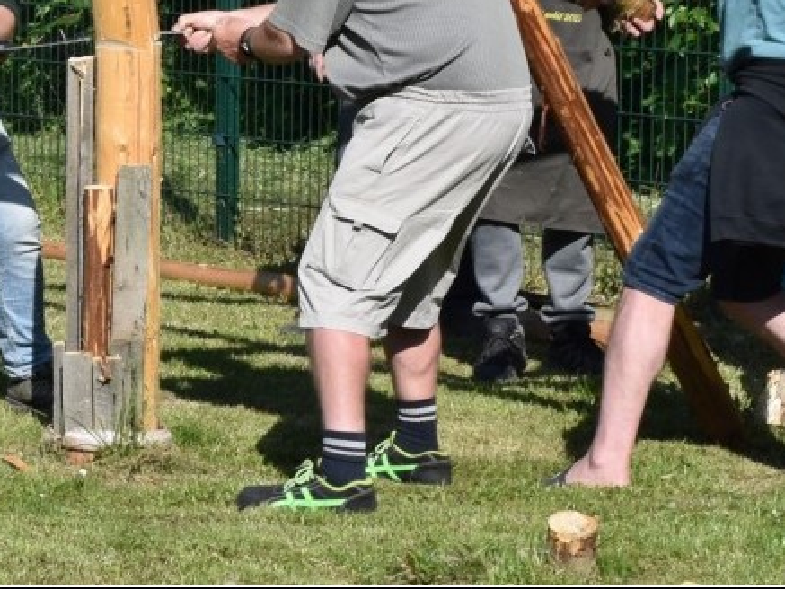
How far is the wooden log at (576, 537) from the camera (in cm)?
1040.7
